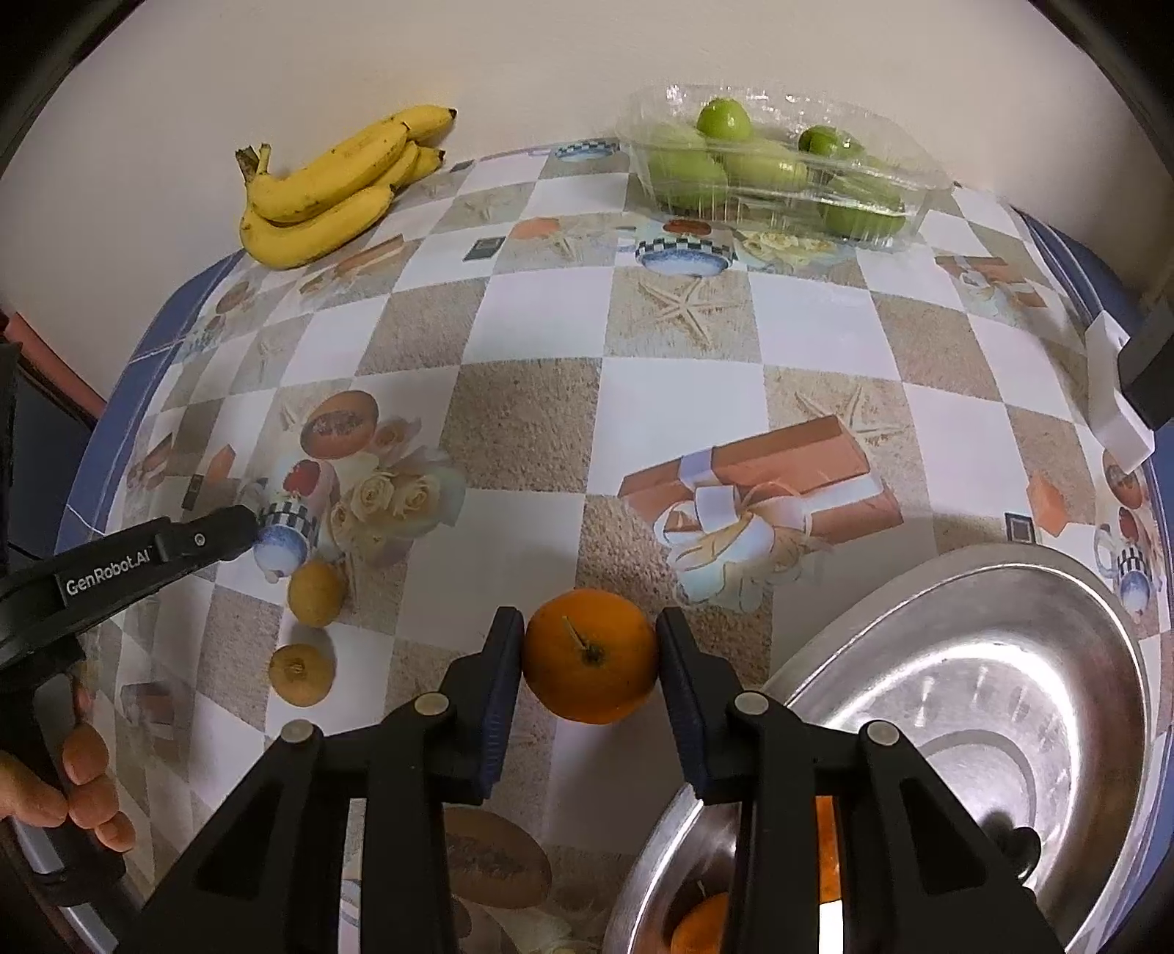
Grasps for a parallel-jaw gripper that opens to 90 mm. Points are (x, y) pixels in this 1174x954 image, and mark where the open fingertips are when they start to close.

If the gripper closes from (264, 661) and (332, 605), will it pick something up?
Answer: No

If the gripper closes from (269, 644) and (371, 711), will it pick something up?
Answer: Yes

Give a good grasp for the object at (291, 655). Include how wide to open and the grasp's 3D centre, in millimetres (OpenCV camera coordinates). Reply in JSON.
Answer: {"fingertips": [[280, 704], [351, 645]], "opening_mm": 50, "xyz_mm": [-108, 69, 146]}

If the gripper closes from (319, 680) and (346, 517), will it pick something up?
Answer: No

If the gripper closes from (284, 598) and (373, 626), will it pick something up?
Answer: Yes

